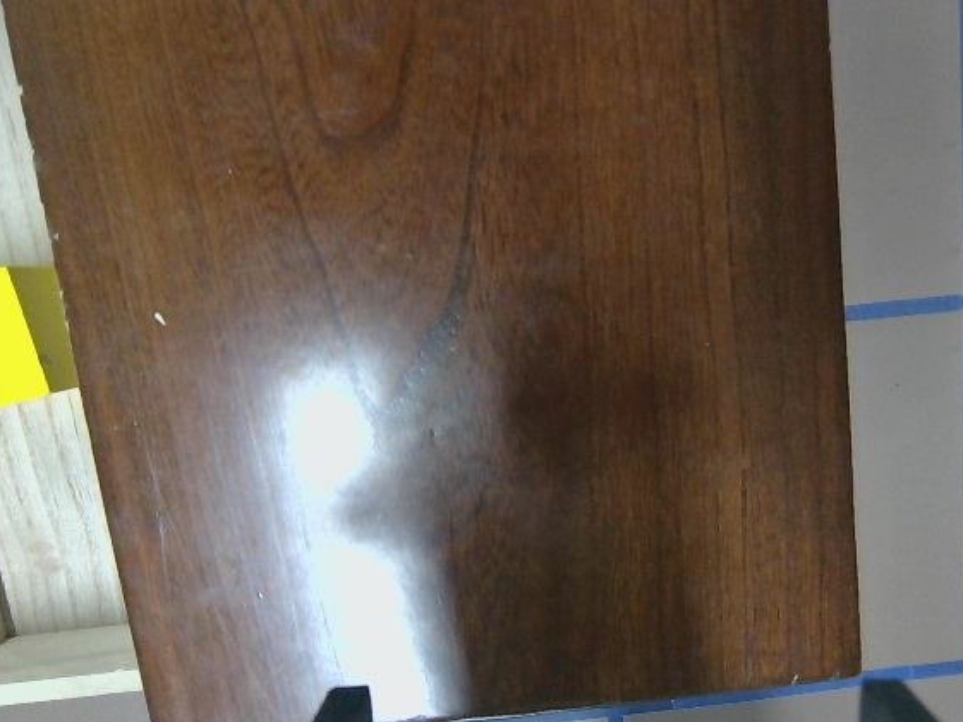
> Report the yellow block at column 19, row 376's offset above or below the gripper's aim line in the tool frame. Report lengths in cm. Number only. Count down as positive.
-5.6
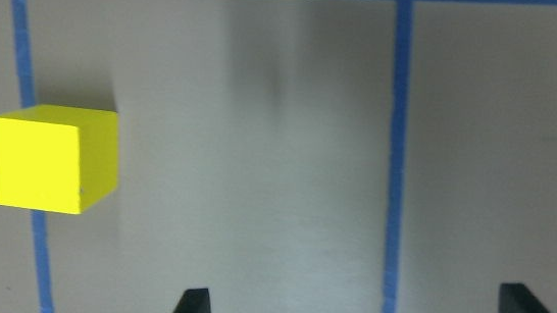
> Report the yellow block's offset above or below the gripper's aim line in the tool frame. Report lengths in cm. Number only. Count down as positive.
-2.9
